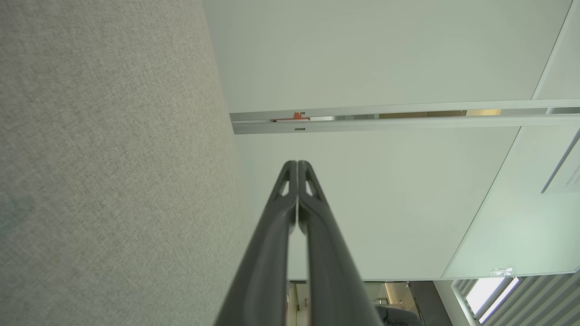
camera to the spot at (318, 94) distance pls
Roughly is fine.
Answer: 69 centimetres
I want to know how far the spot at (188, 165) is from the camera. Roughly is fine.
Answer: 25 centimetres
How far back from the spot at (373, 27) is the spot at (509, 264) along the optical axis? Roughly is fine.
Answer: 42 centimetres
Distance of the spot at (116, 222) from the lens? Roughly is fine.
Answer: 16 centimetres
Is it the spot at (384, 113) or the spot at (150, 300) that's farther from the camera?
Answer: the spot at (384, 113)
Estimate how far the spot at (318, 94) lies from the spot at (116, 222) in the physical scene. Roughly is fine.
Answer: 62 centimetres
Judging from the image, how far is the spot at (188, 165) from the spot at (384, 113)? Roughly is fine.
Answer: 64 centimetres
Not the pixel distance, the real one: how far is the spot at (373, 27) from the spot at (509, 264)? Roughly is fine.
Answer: 128 centimetres
